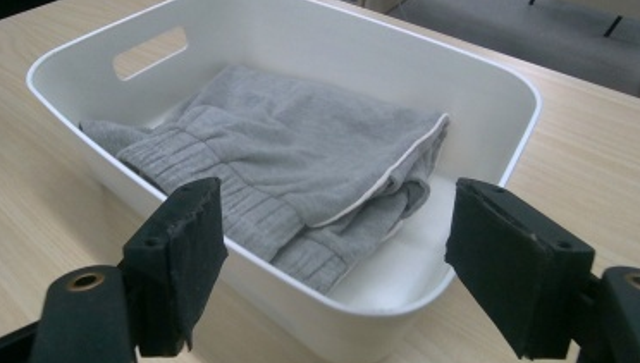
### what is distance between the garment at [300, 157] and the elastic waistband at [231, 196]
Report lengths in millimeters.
63 mm

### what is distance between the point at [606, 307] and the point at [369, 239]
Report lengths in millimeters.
159 mm

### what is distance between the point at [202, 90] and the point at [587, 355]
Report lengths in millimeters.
317 mm

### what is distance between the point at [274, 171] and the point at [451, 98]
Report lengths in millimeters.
139 mm

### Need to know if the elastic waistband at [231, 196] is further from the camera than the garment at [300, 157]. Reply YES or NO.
NO

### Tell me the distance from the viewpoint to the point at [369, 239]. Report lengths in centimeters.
22.1 cm

